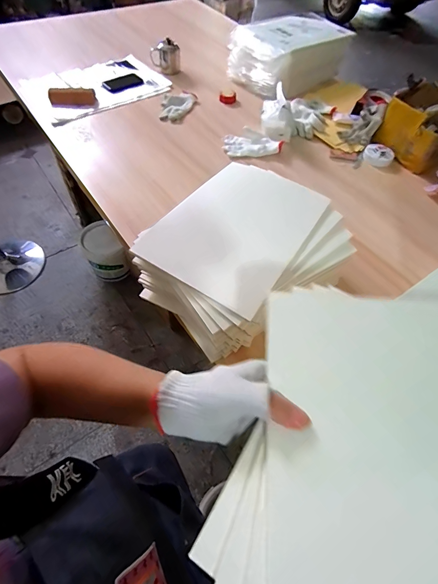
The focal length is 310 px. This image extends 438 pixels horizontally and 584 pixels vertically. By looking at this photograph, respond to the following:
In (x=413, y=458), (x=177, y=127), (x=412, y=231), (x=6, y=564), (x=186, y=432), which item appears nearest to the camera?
(x=6, y=564)

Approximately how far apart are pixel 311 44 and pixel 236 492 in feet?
6.019

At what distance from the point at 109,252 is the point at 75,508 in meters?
1.672

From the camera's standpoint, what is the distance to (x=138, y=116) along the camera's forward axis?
1257 millimetres

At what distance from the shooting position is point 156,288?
2.284 ft

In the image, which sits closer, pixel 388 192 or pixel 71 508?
pixel 71 508

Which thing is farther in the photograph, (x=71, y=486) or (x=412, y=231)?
(x=412, y=231)

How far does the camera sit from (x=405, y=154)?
1180 millimetres

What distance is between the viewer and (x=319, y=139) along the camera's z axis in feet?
4.055

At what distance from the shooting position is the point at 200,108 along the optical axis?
1.328 meters

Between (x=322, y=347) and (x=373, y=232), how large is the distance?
3.218 feet

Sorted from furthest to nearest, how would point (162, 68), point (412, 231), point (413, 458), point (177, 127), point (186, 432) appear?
1. point (162, 68)
2. point (177, 127)
3. point (412, 231)
4. point (413, 458)
5. point (186, 432)

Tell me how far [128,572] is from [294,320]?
0.261 m

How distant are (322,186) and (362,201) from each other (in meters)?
0.157

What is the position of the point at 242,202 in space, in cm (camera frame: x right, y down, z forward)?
(5.8, -21.9, 76.6)

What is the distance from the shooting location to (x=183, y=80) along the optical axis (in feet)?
4.741

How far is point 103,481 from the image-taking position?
0.296 meters

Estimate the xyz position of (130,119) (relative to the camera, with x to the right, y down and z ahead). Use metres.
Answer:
(-0.350, -0.686, 1.246)

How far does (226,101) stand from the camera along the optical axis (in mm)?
1382

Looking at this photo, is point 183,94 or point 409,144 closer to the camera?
point 409,144

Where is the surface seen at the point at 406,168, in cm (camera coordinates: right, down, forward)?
(70.0, -46.1, 117.3)

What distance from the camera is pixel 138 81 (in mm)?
1441

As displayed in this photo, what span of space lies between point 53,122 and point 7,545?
1352mm
